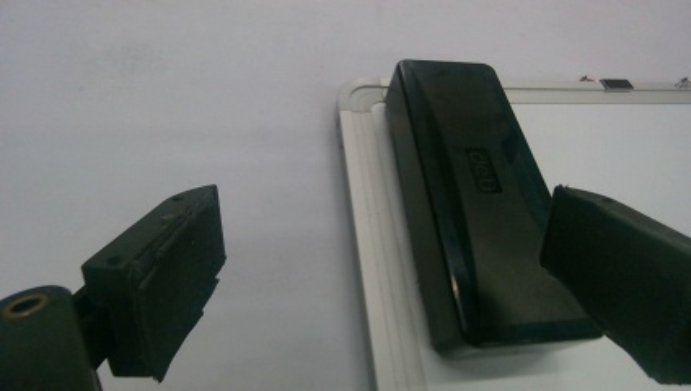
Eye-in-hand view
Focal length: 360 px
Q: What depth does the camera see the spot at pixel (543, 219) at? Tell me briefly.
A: Roughly 130 millimetres.
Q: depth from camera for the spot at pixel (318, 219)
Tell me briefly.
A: Around 160 millimetres.
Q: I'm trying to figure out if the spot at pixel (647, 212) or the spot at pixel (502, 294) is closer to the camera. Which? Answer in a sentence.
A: The spot at pixel (502, 294) is closest.
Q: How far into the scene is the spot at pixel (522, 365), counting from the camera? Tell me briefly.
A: Estimated at 130 millimetres.
